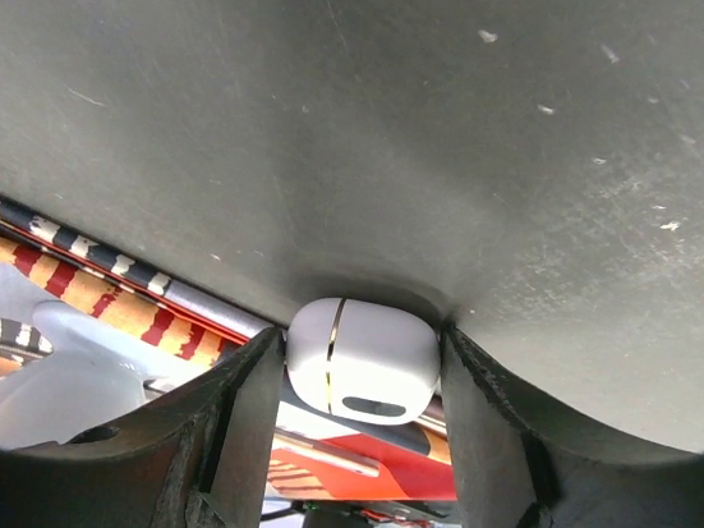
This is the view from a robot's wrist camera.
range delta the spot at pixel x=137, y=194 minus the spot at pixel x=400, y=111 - 42 millimetres.
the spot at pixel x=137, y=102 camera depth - 99 millimetres.
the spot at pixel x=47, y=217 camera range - 148 millimetres.
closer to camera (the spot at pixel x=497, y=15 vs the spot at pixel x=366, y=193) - The spot at pixel x=497, y=15.
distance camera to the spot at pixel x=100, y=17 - 85 millimetres.
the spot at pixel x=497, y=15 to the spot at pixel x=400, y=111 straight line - 23 millimetres.
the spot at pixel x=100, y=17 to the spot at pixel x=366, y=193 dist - 56 millimetres.
